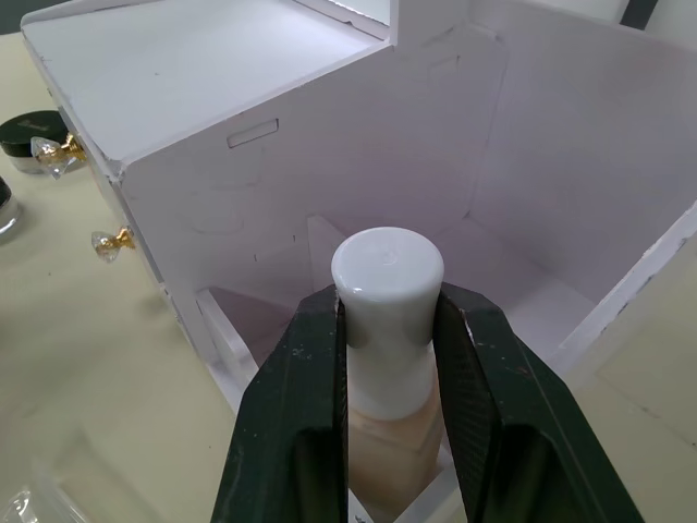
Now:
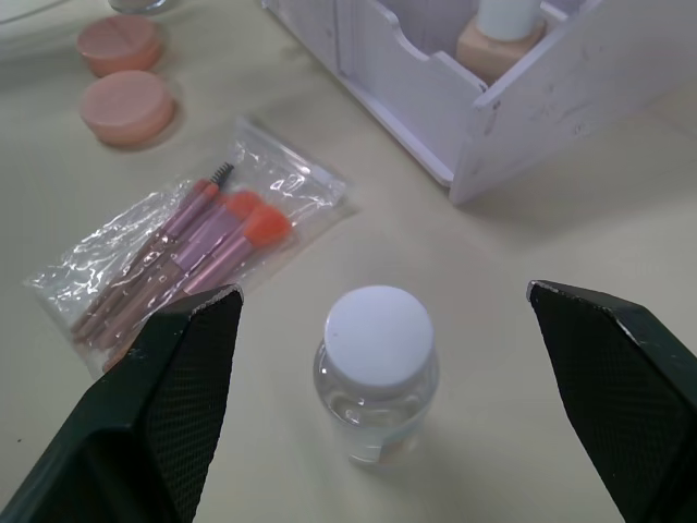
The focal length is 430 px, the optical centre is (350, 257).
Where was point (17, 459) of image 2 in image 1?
out of view
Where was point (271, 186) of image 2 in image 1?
out of view
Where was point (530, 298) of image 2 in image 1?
on the gripper
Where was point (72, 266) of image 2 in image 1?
out of view
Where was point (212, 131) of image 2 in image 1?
[5, 466]
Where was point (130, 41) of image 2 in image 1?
out of view
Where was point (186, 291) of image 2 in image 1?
out of view
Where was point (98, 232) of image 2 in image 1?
out of view
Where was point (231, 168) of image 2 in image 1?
out of view
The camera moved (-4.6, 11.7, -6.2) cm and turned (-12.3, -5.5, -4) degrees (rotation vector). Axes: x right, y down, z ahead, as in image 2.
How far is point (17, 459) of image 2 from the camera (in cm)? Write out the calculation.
Match in image 1: out of view, so can't triangulate
Depth ≈ 17.4 cm
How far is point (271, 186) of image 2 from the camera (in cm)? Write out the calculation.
Match in image 1: out of view, so can't triangulate
Depth ≈ 24.2 cm
